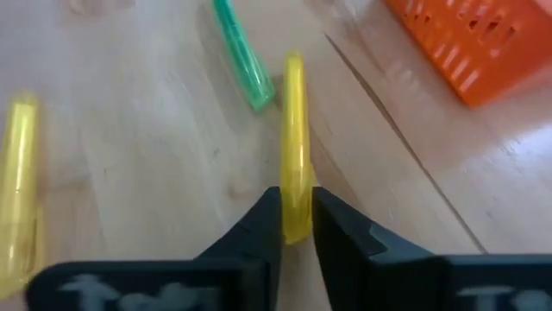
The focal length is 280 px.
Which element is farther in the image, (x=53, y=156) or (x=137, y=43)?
(x=137, y=43)

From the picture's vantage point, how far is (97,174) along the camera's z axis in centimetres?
12.2

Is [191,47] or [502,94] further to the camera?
[191,47]

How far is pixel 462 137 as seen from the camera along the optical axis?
12.9cm

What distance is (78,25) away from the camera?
154 mm

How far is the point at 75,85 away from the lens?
0.456 ft

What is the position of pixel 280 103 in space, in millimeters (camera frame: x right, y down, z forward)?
(3, -24, 135)

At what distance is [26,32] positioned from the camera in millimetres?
152

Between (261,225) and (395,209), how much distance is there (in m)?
0.07

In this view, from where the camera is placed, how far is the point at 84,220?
0.12m

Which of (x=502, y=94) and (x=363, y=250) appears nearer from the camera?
(x=363, y=250)

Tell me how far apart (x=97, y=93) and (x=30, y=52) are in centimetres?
4.9

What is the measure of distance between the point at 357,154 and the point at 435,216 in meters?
0.04

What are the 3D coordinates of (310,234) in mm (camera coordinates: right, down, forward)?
(15, 33, 114)

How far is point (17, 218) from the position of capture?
0.11 metres

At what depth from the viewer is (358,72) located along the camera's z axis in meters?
0.15

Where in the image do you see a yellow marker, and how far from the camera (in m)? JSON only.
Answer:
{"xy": [295, 147], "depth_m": 0.114}
